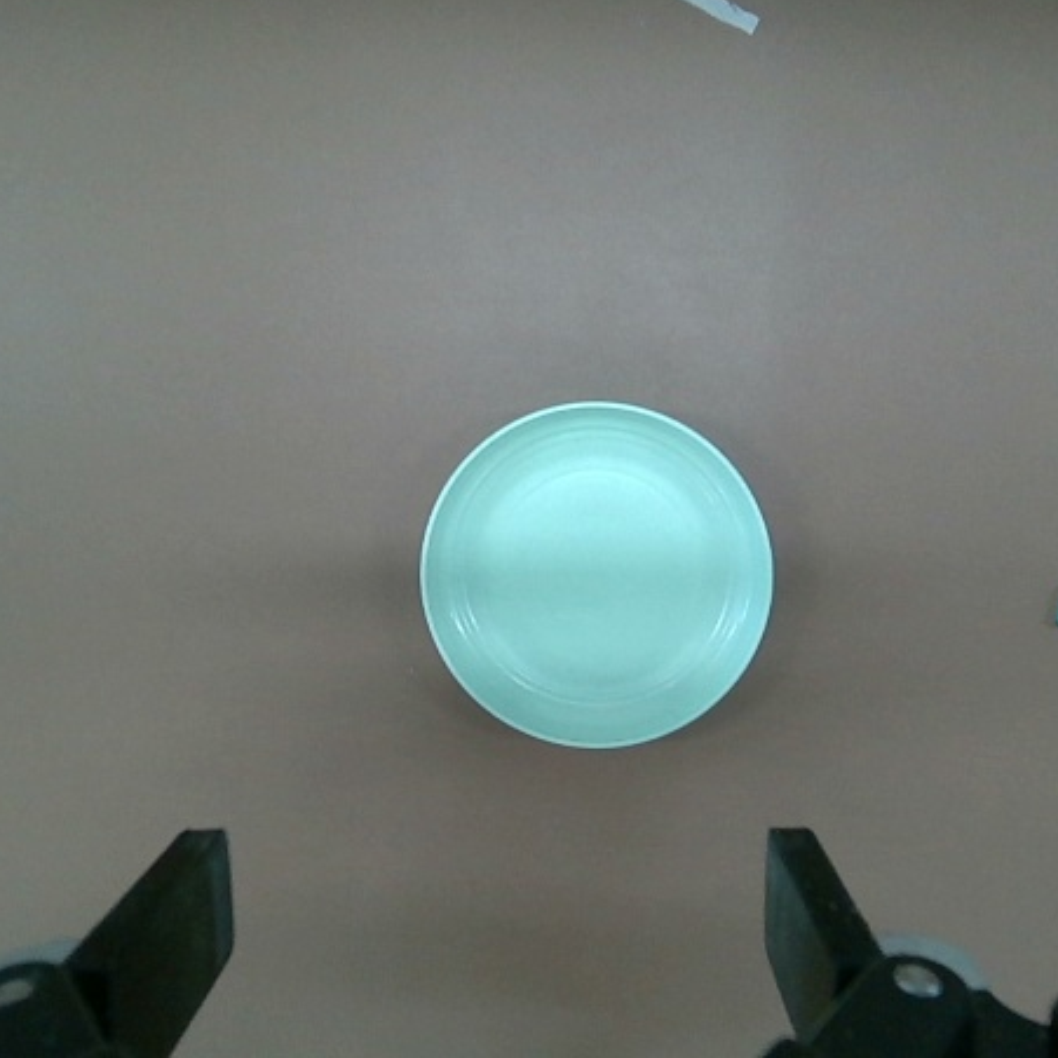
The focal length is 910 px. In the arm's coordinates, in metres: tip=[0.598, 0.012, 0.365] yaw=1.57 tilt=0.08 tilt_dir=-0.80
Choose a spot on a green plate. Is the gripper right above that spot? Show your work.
Green plate: pixel (594, 552)
Where the gripper would land: (575, 522)
Gap right in the picture ≈ 0.010 m
Gap up in the picture ≈ -0.017 m
Picture right, in the arm's axes = (cos(yaw), sin(yaw)) = (cos(1.57), sin(1.57)) = (0.001, 1.000)
Picture up, in the arm's axes = (-sin(yaw), cos(yaw)) = (-1.000, 0.001)
Move = gap right × picture right + gap up × picture up = 0.010 × (0.001, 1.000) + (-0.017) × (-1.000, 0.001) = (0.017, 0.010) m
New position = tip + move = (0.598, 0.012) + (0.017, 0.010) = (0.615, 0.022) m
Distance to move = √(0.017² + 0.010²) = 0.01972 m
Lined up (within 0.02 m)? 0.01972 < 0.02, so yes
